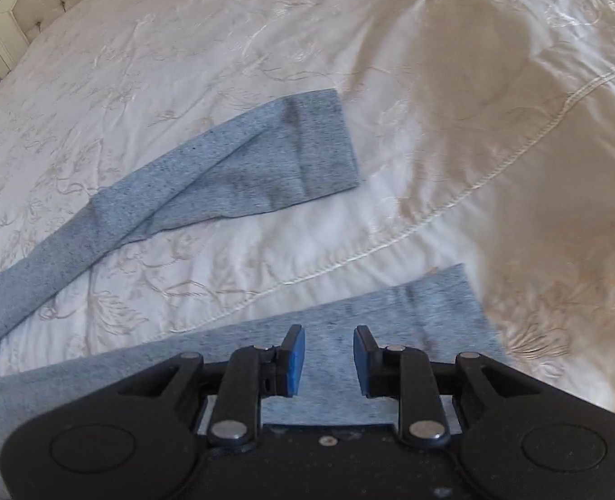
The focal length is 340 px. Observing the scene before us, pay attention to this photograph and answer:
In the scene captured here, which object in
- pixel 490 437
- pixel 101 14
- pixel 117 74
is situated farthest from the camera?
pixel 101 14

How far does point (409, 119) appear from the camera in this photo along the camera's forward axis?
0.32m

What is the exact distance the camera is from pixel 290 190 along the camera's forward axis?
318mm

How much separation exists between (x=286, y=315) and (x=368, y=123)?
217mm

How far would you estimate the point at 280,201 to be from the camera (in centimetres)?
31.8

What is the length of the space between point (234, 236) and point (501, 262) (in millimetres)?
236

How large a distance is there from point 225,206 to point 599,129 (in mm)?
351

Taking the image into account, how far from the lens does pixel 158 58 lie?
51.6 cm

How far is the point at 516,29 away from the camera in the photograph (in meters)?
0.25

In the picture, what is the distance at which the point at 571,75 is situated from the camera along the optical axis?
20.3 cm

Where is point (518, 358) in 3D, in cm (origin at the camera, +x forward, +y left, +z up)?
(20.3, -15.4, -8.0)

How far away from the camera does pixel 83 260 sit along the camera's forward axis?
12.00 inches

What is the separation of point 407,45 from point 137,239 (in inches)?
15.20

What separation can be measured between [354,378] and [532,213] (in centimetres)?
19.4

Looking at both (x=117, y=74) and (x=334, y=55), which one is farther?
(x=117, y=74)

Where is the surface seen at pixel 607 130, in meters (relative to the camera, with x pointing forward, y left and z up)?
(0.178, -0.240, 0.098)

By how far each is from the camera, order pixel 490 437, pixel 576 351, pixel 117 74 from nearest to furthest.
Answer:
pixel 490 437 → pixel 576 351 → pixel 117 74

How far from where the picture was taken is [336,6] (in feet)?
1.51

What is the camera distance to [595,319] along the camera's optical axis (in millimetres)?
179

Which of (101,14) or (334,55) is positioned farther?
(101,14)

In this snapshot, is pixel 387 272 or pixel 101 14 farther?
pixel 101 14

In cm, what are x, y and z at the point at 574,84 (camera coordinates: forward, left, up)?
(20.1, -23.4, 14.9)

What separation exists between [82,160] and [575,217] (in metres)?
0.59
